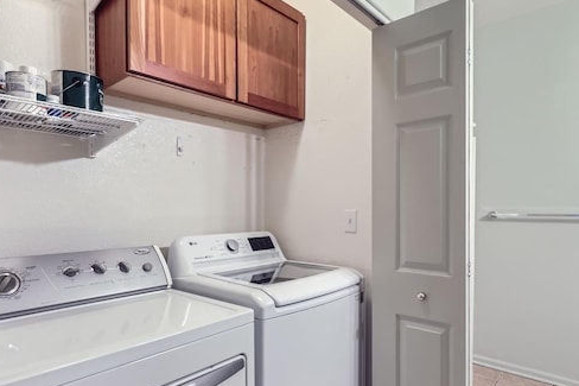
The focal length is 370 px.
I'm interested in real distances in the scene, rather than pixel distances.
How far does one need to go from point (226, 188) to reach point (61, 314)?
103 cm

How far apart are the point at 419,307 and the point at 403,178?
0.49 m

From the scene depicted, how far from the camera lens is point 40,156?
1.37 meters

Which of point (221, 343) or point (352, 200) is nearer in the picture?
point (221, 343)

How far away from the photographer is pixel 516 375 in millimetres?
2504

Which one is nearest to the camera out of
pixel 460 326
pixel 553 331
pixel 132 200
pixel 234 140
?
pixel 460 326

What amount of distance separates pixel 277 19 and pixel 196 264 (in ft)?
4.13

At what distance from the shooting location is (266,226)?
215 cm

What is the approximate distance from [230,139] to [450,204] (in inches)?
46.3

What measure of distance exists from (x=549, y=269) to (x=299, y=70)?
6.73 ft

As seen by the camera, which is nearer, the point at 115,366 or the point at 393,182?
the point at 115,366

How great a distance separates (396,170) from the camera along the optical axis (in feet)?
4.82

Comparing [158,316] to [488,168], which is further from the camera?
[488,168]

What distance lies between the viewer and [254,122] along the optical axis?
2108mm

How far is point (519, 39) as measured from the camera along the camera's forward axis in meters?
2.53

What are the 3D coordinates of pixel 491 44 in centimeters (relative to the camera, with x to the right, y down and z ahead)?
(143, -104, 265)

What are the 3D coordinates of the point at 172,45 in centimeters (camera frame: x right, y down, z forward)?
(-45, -57, 145)

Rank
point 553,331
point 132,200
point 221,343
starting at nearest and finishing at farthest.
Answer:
point 221,343
point 132,200
point 553,331

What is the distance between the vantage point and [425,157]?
1398 millimetres

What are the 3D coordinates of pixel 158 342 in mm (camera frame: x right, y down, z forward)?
(-323, 369, 898)

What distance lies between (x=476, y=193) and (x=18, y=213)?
273 centimetres

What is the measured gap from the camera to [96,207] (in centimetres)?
150

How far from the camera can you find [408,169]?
1.44 m
